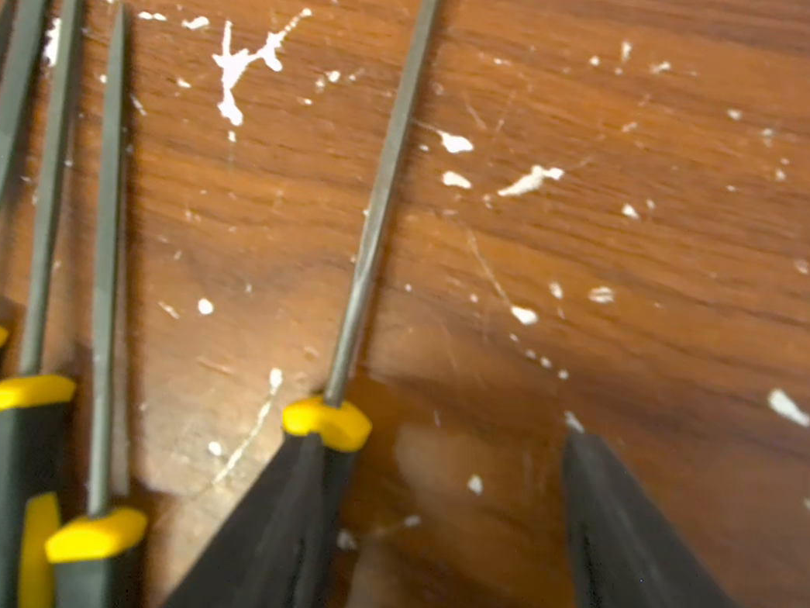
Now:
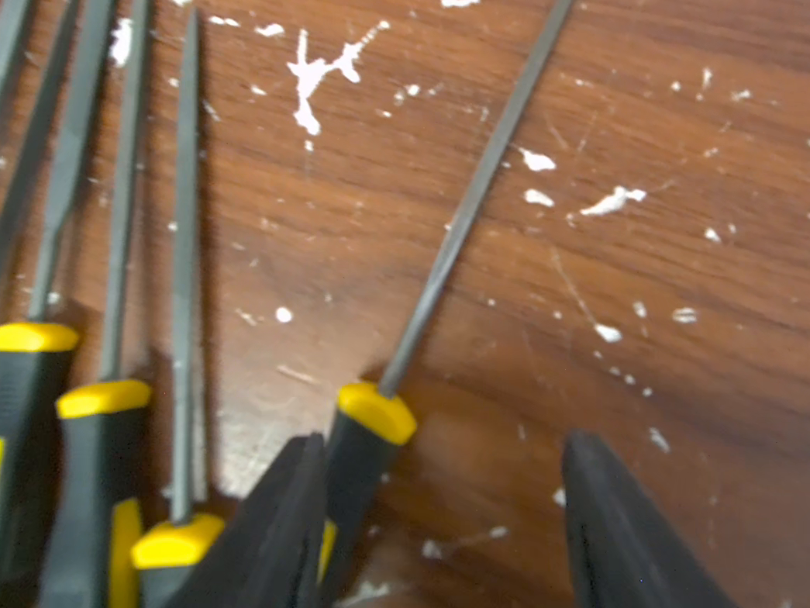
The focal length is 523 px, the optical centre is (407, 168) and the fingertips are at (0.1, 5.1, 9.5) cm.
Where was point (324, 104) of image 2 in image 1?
[247, 94]
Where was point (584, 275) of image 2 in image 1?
[501, 257]
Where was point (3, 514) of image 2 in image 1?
out of view
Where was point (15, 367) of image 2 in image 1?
out of view
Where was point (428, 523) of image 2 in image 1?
[345, 515]
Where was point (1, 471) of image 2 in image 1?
out of view
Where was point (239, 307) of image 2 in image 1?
[162, 300]
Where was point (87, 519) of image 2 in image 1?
out of view
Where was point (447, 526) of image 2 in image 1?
[364, 517]
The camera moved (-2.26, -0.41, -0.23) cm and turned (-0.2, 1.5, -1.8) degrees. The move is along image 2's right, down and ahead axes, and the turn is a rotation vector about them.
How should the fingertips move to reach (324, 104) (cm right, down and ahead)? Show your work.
In image 1: (247, 94)
Lens distortion: small
With the camera's turn undone = (247, 94) rotated by (0.2, -1.5, 1.8) degrees = (234, 86)
Parallax in x = 234 − 324 = -90 px
Pixels from centre = 234 − 407 = -173 px
Depth = (focal length × move right − pixels from centre × move ahead) / parallax = (523 × (-2.26) − (-173) × (-0.23)) / (-90) = (-1181.98 − 39.79) / (-90) = -1221.77 / (-90) = 13.6 cm
Right of the camera ≈ -2.2 cm
Down from the camera ≈ -1.5 cm
From the fingertips = (right, down, depth) − fingertips = (-2.2, -1.5, 13.6) − (0.1, 5.1, 9.5) = (-2.3, -6.6, 4.1) cm
Between the fingers? no
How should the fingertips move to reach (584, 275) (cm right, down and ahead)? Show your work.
In image 1: (501, 257)
Lens distortion: small
With the camera's turn undone = (501, 257) rotated by (0.2, -1.5, 1.8) degrees = (484, 257)
Parallax in x = 484 − 584 = -100 px
Pixels from centre = 484 − 407 = 77 px
Depth = (focal length × move right − pixels from centre × move ahead) / parallax = (523 × (-2.26) − 77 × (-0.23)) / (-100) = (-1181.98 − (-17.71)) / (-100) = -1164.27 / (-100) = 11.6 cm
Right of the camera ≈ 3.9 cm
Down from the camera ≈ 2.2 cm
From the fingertips = (right, down, depth) − fingertips = (3.9, 2.2, 11.6) − (0.1, 5.1, 9.5) = (3.8, -2.9, 2.1) cm
Between the fingers? no
